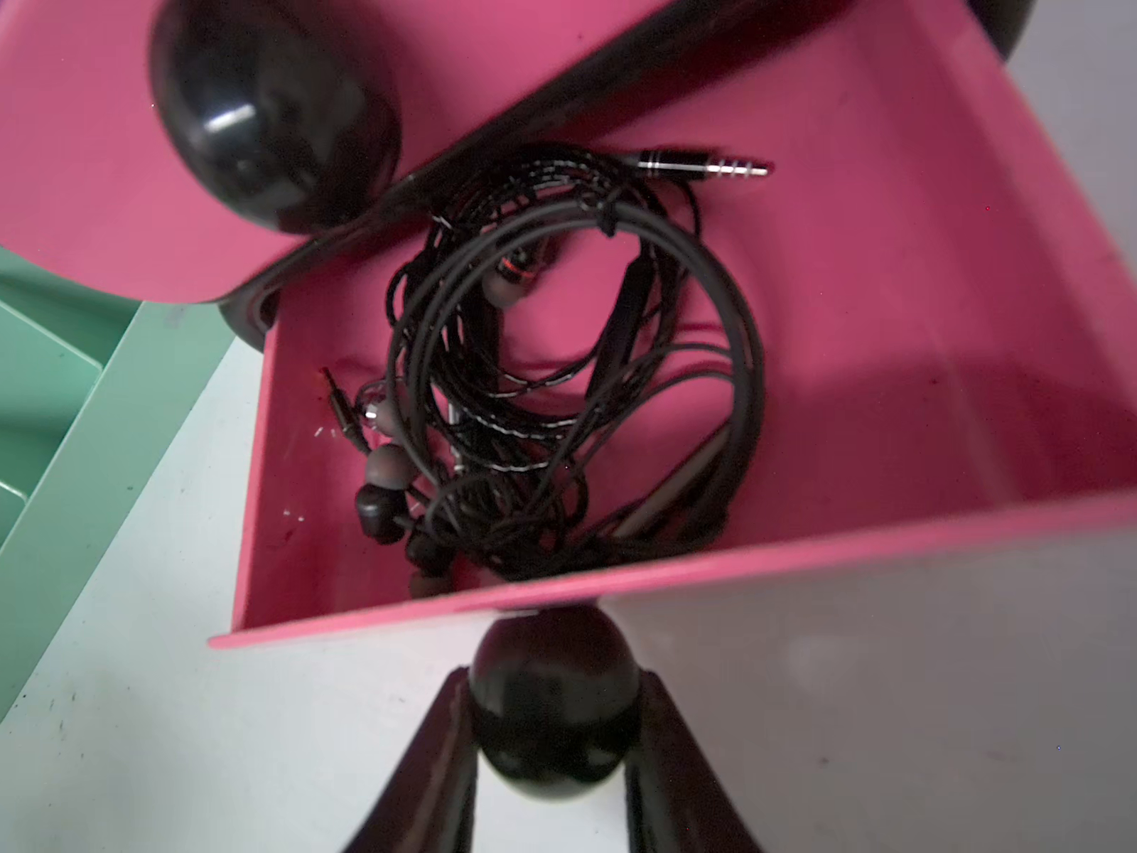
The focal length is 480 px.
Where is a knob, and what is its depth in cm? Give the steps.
Position in the image: (553, 731)
Edges: (471, 706), (640, 695)
Size in the image = √((640 - 471)² + (706 - 695)²) = 169 px
Physical size ≈ 2.9 cm
Depth = focal length · physical size / size in the image = 480 · 2.9 / 169 = 8.2 cm
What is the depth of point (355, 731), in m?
0.153
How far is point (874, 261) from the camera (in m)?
0.088
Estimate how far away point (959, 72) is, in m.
0.068
